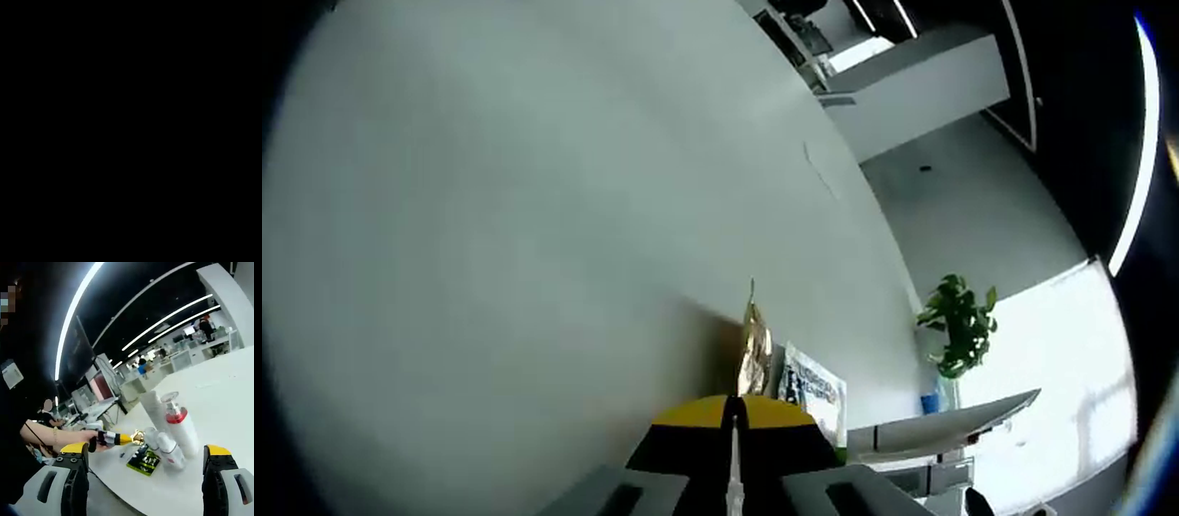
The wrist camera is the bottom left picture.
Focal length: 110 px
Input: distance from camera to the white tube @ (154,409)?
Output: 8.8 inches
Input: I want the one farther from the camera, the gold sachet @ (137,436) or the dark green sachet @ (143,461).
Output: the gold sachet
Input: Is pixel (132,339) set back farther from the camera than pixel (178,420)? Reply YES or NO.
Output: YES
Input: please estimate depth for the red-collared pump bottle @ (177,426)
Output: 7.2 inches
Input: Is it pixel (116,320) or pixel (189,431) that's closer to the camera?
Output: pixel (189,431)
